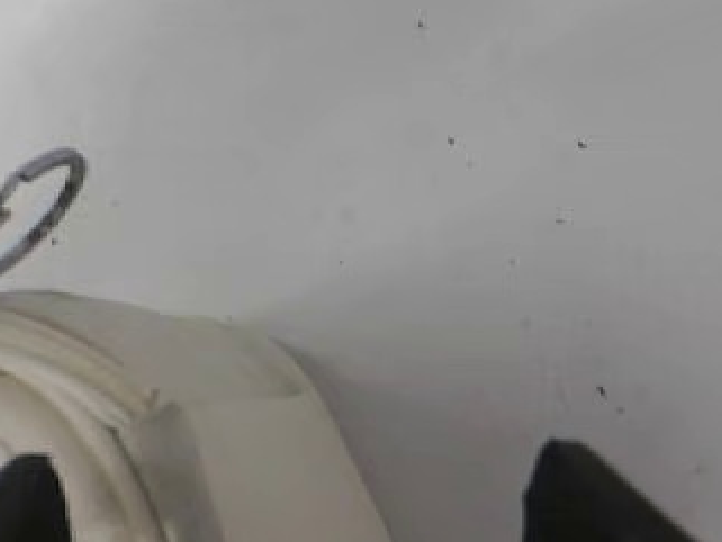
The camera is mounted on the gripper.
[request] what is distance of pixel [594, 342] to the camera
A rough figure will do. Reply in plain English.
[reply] The picture puts pixel [594, 342] at a depth of 10 inches.
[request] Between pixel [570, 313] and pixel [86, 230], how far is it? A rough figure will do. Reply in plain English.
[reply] Going straight from pixel [86, 230] to pixel [570, 313] covers 5 inches.
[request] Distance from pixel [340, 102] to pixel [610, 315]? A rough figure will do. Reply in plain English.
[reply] Going straight from pixel [610, 315] to pixel [340, 102] covers 3 inches.
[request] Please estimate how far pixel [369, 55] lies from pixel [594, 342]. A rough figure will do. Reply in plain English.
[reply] The straight-line distance between pixel [369, 55] and pixel [594, 342] is 3 inches.
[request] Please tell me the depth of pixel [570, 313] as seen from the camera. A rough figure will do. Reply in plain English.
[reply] Seen from the camera, pixel [570, 313] lies at a depth of 10 inches.
